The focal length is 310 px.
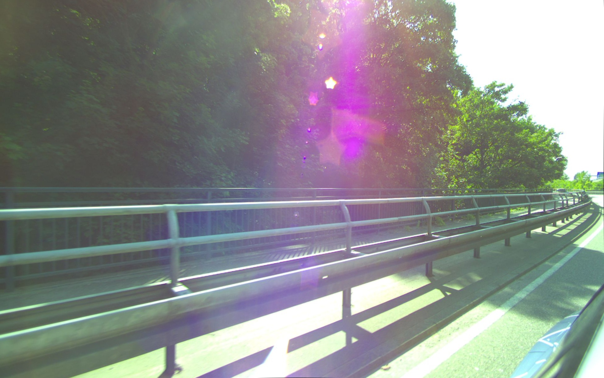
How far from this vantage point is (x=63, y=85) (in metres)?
7.28

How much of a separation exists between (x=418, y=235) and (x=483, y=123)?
2661cm

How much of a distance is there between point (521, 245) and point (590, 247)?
2.07 m

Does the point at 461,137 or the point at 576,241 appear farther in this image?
the point at 461,137

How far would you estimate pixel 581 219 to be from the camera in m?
13.8

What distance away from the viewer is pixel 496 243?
744cm

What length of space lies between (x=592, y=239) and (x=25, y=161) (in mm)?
14471

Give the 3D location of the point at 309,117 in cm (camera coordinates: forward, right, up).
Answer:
(1273, 47, 267)

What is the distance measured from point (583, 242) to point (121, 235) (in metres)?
11.4

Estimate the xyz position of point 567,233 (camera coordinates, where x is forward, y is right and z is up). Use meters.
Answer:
(9.26, 7.99, -1.38)

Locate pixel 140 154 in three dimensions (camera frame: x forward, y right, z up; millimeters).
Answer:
(7717, -3893, 734)

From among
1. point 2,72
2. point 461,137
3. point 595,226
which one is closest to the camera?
point 2,72

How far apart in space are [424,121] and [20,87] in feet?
71.4

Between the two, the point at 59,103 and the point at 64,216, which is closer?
the point at 64,216

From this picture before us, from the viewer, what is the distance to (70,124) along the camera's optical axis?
6.88 m

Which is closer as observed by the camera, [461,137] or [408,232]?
[408,232]

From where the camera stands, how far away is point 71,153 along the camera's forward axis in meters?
6.86

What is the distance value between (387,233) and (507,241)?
9.44 ft

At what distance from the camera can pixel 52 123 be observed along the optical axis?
7.02 metres

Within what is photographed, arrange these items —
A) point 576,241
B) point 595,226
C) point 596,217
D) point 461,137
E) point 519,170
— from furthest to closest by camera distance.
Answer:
point 461,137 → point 519,170 → point 596,217 → point 595,226 → point 576,241

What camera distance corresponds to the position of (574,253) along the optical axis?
22.8 feet

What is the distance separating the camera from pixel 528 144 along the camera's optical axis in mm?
30199

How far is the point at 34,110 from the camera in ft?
22.9
